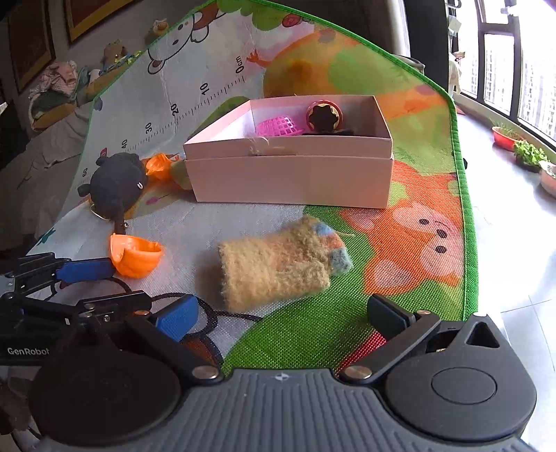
### The length of the yellow knitted mitten is what (millimetres)? Return JSON.
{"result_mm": 85}

### what depth is the yellow knitted mitten at
(Unit: millimetres) Return JSON.
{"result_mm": 162}

